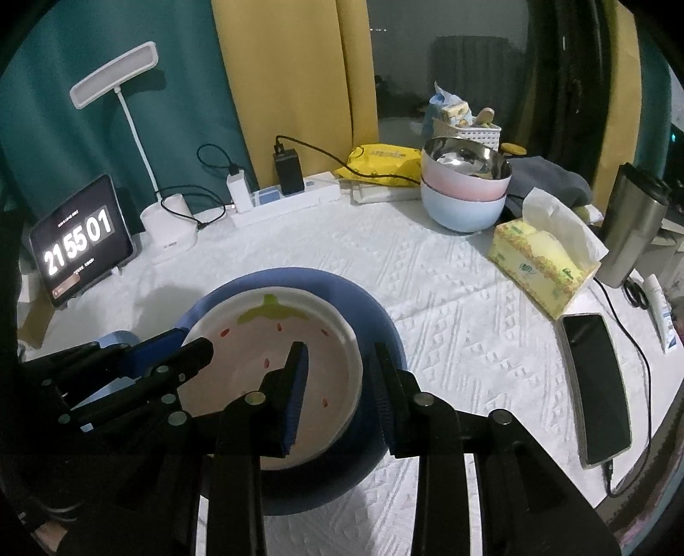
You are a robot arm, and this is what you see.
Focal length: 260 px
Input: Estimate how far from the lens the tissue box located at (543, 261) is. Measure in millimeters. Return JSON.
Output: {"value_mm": 208}
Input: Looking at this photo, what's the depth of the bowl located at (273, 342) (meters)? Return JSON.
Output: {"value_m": 0.197}
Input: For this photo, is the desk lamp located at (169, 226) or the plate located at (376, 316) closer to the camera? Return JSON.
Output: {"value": "plate"}
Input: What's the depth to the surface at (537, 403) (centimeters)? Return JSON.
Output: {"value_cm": 16.4}
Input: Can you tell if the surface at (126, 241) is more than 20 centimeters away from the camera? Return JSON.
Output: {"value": true}
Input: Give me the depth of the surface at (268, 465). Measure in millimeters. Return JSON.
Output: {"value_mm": 97}
